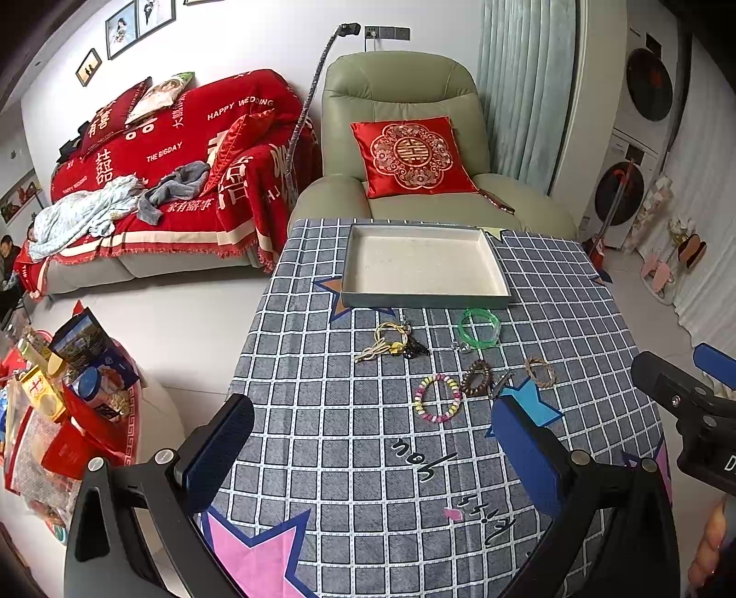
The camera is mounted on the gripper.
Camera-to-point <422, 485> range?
0.294 metres
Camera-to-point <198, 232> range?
0.970 metres
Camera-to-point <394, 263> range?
0.540 metres
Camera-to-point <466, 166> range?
1.099 metres
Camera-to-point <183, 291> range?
1.267 metres
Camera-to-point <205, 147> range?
1.172 metres
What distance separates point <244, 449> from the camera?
0.322 metres
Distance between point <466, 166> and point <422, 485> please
1.242 metres
